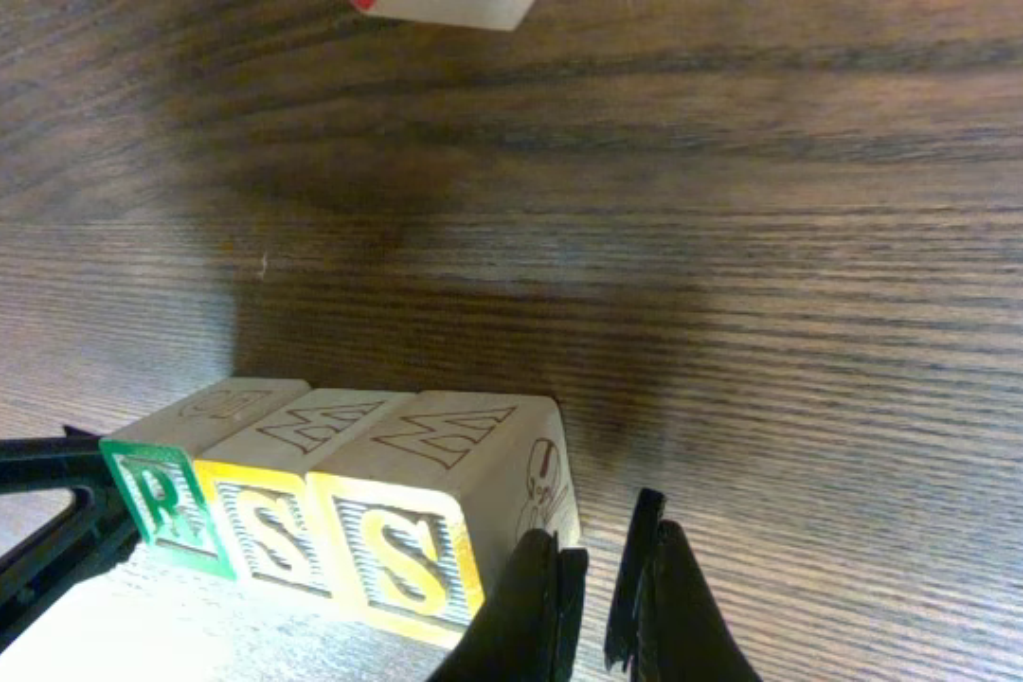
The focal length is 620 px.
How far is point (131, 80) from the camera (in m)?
0.129
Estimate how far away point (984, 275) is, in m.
0.075
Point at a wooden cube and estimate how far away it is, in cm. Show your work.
Pixel: (152, 448)
Edges: (151, 547), (216, 385)
Apparent span = sqrt((216 - 151)^2 + (547 - 385)^2) = 175 px
True span ≈ 3.7 cm
Distance = focal length * true span / apparent span = 620 * 3.7 / 175 = 13.1 cm
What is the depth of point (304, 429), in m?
0.117
